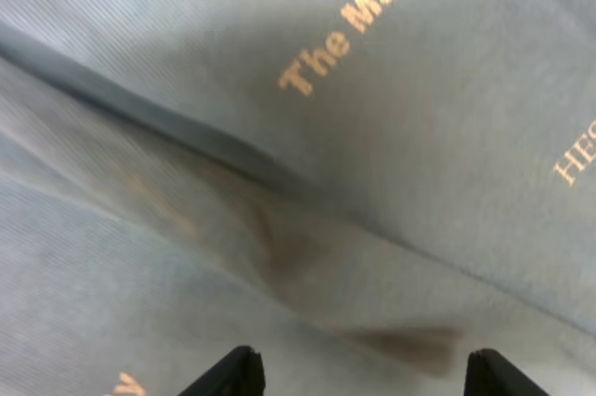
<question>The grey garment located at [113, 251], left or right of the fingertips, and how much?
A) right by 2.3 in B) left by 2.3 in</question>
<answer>B) left by 2.3 in</answer>
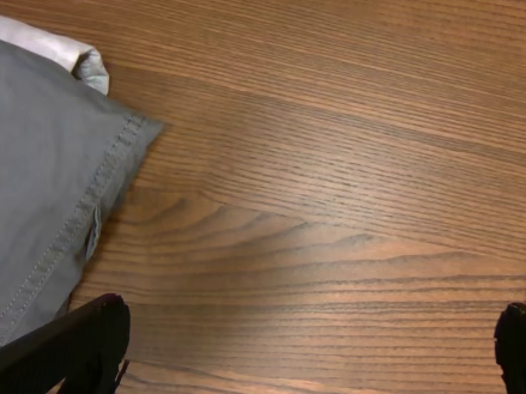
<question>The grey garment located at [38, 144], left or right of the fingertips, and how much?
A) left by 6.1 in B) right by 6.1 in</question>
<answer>A) left by 6.1 in</answer>
